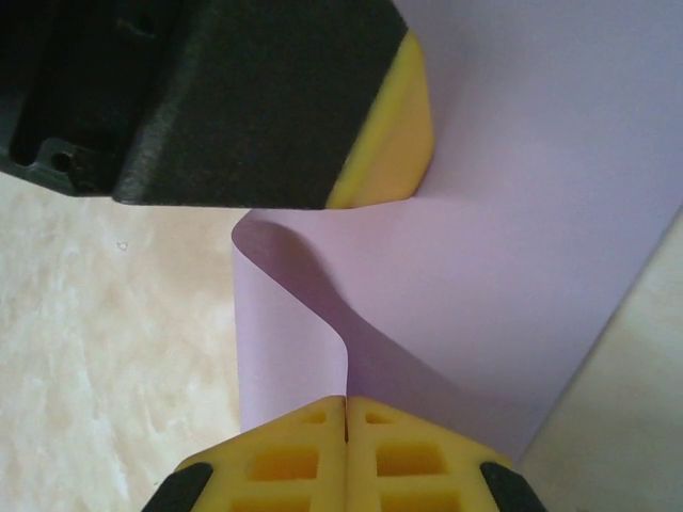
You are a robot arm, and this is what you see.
(1) From the camera, how far is the surface at (x=187, y=34) in centimetres?
Solution: 6.1
(2) Do you think the surface at (x=120, y=303) or the surface at (x=553, y=384) is closer to the camera?
Solution: surface at (x=553, y=384)
(3) Let me know the depth of the surface at (x=360, y=316). Use centimetres.
Solution: 11.1
(4) Pick the nearer of the surface at (x=264, y=262) and the surface at (x=571, y=352).
Solution: surface at (x=571, y=352)
(5) Work out how far the surface at (x=553, y=384) is from the surface at (x=571, y=352). Use centimetres.
Solution: 0.8
(6) For this image, is the surface at (x=642, y=265) less than 6.2cm away from the camera?
Solution: nope
(7) Could you tell me how far apart the surface at (x=642, y=265) and the surface at (x=264, y=262) really are in centimetres?
Solution: 9.3
